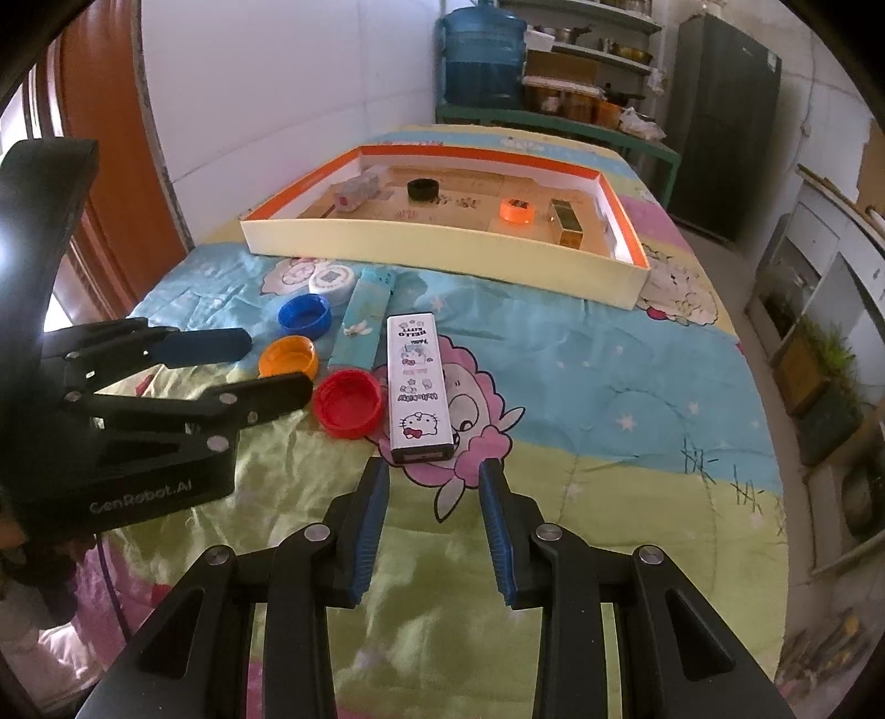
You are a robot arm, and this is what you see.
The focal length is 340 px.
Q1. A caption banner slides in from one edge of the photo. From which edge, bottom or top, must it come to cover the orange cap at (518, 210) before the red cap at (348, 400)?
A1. top

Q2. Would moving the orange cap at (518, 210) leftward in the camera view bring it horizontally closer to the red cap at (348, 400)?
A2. yes

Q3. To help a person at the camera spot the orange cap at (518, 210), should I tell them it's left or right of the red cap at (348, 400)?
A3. right

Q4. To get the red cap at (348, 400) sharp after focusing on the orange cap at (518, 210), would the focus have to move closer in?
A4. yes

